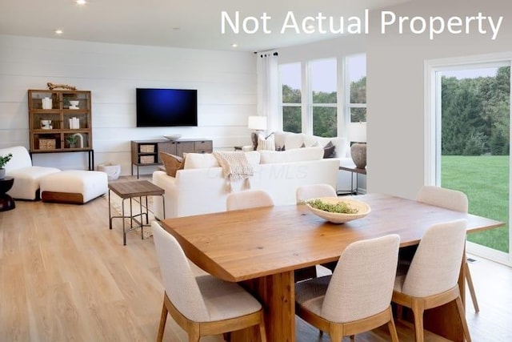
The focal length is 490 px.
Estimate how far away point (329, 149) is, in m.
8.062
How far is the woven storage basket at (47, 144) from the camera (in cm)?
895.3
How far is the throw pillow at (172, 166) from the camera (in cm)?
584.0
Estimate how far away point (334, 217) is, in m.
2.928
